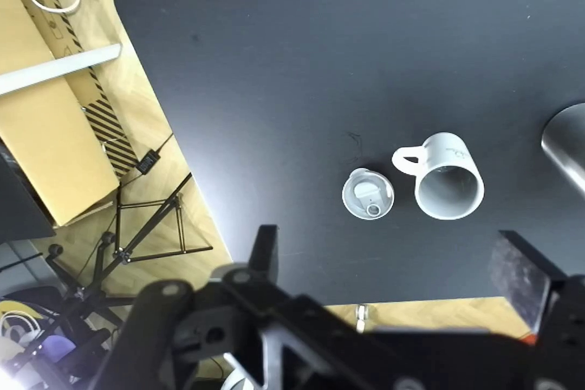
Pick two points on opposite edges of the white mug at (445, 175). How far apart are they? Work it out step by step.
Physical size: about 8.2 cm
Endpoints: (414, 191), (473, 162)
Size in pixels = sqrt((473 - 414)^2 + (191 - 162)^2) = 66 px
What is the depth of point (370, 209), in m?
0.689
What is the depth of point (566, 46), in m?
0.520
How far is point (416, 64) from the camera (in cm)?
57.0
